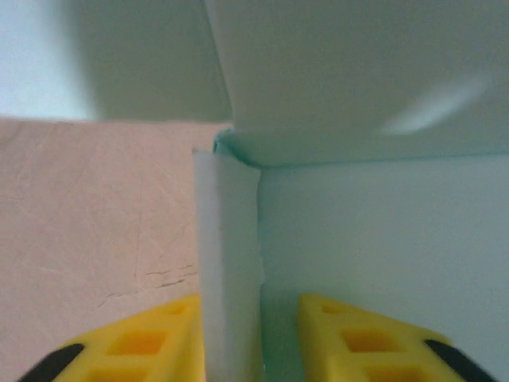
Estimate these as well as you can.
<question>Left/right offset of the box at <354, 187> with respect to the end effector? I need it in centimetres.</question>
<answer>Estimate: 3 centimetres to the right.</answer>
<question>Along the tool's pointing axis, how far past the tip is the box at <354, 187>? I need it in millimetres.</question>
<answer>That'd be 14 millimetres.</answer>
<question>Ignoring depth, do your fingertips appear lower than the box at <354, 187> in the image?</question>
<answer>Yes.</answer>
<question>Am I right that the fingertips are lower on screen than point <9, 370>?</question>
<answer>No.</answer>
